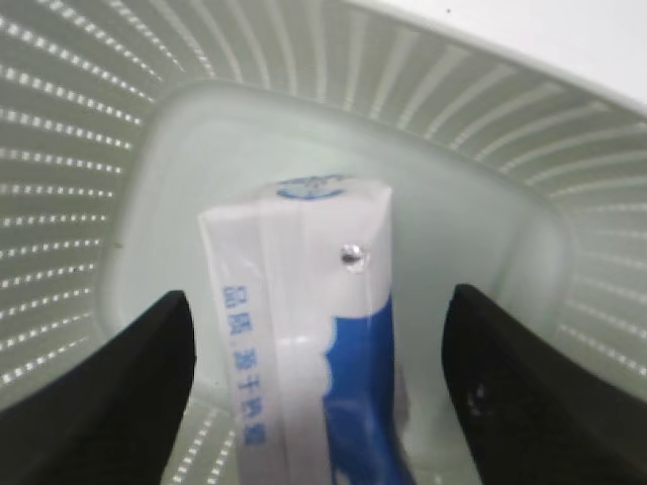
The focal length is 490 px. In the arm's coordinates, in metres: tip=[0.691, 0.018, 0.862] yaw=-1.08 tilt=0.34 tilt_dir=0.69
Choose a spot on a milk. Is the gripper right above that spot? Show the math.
Milk: at (304, 304)
Where the gripper would land: (320, 328)
Gap right in the image ≈ -0.002 m
Gap up in the image ≈ 0.013 m
Image right, in the arm's axes = (cos(yaw), sin(yaw)) = (cos(-1.08), sin(-1.08)) = (0.471, -0.882)
Image up, in the arm's axes = (-sin(yaw), cos(yaw)) = (0.882, 0.471)
Move = gap right × image right + gap up × image up = -0.002 × (0.471, -0.882) + 0.013 × (0.882, 0.471) = (0.011, 0.008) m
Target = tip + move = (0.691, 0.018) + (0.011, 0.008) = (0.702, 0.026) m
Length of the move = √(0.011² + 0.008²) = 0.014 m
Lined up (within 0.02 m)? 0.014 < 0.02, so yes
